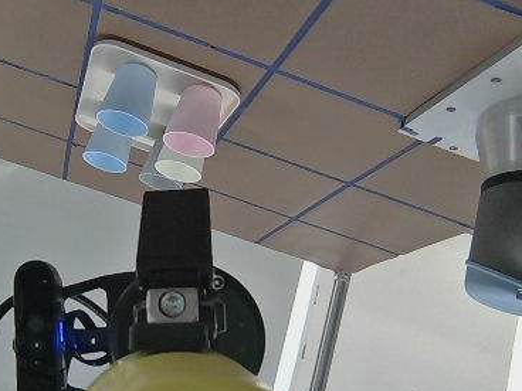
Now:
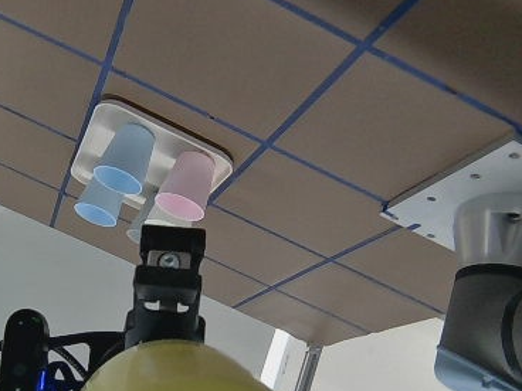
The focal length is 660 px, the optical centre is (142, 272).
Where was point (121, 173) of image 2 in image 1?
[125, 116]
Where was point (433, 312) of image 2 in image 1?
[461, 227]
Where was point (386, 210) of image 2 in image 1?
[404, 126]
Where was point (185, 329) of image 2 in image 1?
moved
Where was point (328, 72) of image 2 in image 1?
out of view
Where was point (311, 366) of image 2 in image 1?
[341, 294]
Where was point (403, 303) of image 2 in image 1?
[430, 221]
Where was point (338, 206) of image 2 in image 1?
[353, 127]
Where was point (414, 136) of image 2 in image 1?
[428, 44]
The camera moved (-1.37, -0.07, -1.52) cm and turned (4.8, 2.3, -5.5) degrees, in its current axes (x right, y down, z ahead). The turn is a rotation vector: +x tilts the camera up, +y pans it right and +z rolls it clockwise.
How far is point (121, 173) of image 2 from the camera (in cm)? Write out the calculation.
Same point in image 1: (125, 116)
Lens distortion: small
With the camera's turn undone = (125, 116) rotated by (-4.8, -2.3, 5.5) degrees = (111, 171)
Disparity in x = 111 - 121 = -10 px
Pixels from centre = 111 - 142 = -31 px
Depth = (focal length * move right - pixels from centre * move ahead) / disparity = (660 * (-1.37) - (-31) * (-1.52)) / (-10) = (-904.2 - 47.12) / (-10) = -951.32 / (-10) = 95.1 cm
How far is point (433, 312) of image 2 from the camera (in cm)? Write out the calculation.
Same point in image 1: (461, 227)
Lens distortion: small
With the camera's turn undone = (461, 227) rotated by (-4.8, -2.3, 5.5) degrees = (429, 312)
Disparity in x = 429 - 433 = -4 px, too small to triangulate
Estimated depth ≈ 119.7 cm
